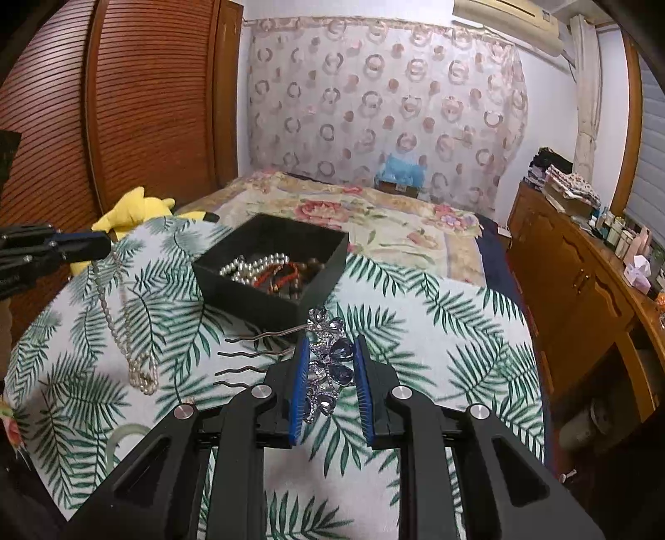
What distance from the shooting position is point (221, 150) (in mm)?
1259

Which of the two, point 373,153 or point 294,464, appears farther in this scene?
point 373,153

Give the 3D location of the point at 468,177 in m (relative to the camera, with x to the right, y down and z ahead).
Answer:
(1.070, -0.800, 1.681)

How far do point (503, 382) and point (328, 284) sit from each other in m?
0.22

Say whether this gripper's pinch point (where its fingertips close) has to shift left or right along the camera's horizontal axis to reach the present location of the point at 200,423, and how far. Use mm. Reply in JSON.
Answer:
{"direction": "left", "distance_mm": 43}

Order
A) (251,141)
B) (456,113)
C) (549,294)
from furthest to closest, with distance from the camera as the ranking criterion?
(251,141) > (456,113) > (549,294)

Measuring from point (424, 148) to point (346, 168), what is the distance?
2.167 ft

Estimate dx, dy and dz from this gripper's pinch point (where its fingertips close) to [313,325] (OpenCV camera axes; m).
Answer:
(-0.010, -0.012, 0.007)

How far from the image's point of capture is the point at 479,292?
31.0 cm

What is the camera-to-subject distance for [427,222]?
1154 millimetres

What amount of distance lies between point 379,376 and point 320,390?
0.03 metres

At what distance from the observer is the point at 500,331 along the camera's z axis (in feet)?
0.84

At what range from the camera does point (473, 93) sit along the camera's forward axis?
128.9 cm

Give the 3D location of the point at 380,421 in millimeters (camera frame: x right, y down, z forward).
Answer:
(15, 44, 70)

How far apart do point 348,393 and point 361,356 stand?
0.388ft

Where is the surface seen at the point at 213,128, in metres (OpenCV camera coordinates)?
(-0.643, -0.835, 1.117)

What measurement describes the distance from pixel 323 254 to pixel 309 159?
6.501 ft

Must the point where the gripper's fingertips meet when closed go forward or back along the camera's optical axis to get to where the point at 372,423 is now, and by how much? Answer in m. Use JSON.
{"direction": "back", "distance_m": 0.059}

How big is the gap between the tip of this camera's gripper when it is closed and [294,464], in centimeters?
10.6

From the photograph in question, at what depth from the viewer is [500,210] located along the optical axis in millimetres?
1737

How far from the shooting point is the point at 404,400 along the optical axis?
0.07m

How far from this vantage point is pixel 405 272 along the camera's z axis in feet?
1.10

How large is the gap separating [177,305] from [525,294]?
71.64 inches

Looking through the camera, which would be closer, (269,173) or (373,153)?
(269,173)

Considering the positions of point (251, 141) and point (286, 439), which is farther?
point (251, 141)

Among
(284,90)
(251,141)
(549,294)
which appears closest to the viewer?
(549,294)

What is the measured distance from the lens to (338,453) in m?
0.16
